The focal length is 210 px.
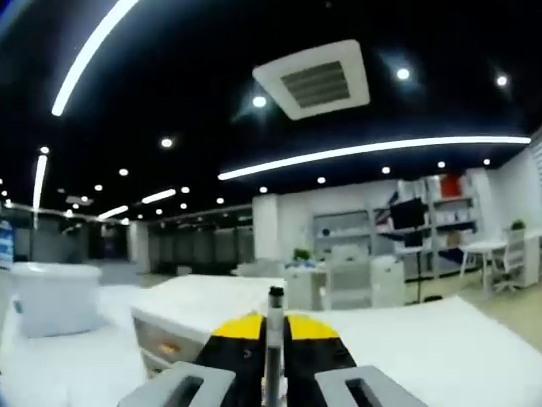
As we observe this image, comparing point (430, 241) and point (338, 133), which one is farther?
point (430, 241)

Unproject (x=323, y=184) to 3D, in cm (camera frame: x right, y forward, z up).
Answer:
(133.9, 530.2, 49.5)

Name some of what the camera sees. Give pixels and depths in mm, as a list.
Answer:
- pen (275, 354): 91 mm

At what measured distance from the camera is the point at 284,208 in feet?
18.719

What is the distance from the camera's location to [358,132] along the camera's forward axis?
302.7 cm

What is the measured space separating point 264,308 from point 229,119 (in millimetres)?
2804

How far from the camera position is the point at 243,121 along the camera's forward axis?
108.24 inches

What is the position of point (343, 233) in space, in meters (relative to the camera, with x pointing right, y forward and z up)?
(1.713, 4.769, -0.700)

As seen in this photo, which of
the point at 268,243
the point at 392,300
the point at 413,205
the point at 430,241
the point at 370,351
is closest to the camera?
the point at 370,351

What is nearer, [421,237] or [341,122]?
[421,237]

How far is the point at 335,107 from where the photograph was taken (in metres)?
2.064

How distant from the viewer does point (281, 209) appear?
573.4 centimetres

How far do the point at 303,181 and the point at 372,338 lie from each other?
191.83 inches

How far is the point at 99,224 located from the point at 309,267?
6.529 meters

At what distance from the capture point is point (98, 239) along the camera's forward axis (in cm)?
499.9

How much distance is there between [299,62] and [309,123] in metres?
1.439

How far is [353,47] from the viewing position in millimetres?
1241

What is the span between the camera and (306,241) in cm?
526.1
